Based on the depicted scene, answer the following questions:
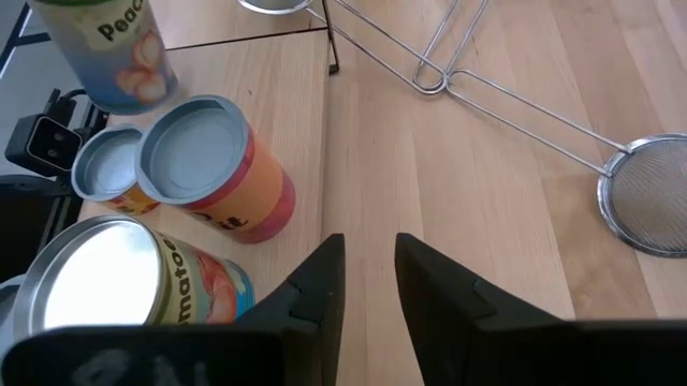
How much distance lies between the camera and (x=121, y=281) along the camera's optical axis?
145 millimetres

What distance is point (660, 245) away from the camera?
0.734 ft

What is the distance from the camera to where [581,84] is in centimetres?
29.3

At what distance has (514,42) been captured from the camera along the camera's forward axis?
322mm

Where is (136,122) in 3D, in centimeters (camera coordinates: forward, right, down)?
(31.1, -18.5, -6.3)

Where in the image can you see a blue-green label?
(106, 54)

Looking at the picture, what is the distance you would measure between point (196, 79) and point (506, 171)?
11.02 inches

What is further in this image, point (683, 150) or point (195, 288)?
point (683, 150)

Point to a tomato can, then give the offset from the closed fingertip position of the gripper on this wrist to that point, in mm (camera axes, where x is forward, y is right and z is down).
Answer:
[119,290], offset (34, -103, 22)

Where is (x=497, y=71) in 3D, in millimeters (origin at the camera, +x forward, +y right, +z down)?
(313, 140, -110)

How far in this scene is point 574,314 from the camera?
0.23m

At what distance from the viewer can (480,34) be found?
1.089 ft

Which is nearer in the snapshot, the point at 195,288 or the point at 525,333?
the point at 525,333

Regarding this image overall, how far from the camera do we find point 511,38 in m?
0.32

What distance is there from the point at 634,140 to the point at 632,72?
0.07m

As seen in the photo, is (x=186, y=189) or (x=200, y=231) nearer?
(x=186, y=189)

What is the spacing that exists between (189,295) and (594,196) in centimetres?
27.8

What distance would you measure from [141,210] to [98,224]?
11.4cm

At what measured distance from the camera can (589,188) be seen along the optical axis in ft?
0.85
